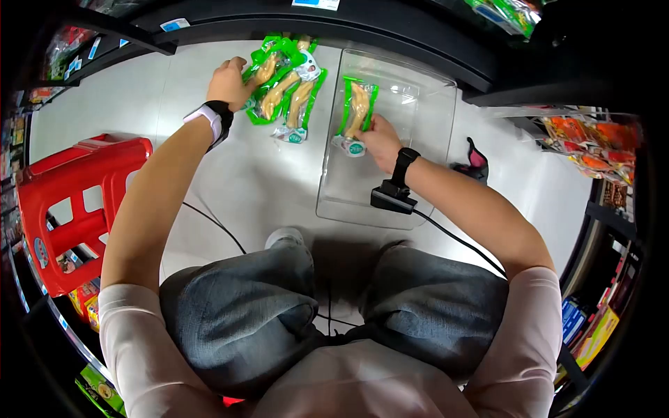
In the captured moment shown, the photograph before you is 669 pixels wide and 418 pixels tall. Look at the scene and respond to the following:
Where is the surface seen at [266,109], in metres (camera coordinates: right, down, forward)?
(-0.117, -0.182, 0.406)

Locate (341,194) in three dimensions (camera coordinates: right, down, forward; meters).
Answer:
(0.039, -0.006, 0.466)

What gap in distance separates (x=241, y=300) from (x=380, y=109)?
0.442 meters

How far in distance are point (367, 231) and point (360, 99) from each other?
29.1cm

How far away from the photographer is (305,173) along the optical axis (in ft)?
1.547

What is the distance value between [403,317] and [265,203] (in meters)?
0.381

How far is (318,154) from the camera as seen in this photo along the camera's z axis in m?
0.460

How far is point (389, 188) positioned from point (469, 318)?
211 millimetres

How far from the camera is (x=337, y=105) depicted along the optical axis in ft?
1.418

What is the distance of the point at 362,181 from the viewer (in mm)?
464

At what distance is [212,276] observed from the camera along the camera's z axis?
0.579ft

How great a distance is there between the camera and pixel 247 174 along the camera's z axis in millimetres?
470

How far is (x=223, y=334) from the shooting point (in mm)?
131

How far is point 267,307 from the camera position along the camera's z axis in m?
0.181

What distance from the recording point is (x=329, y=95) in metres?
0.451

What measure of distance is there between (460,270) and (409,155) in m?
0.184

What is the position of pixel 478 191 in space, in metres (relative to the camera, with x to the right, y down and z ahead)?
(0.187, -0.007, 0.207)
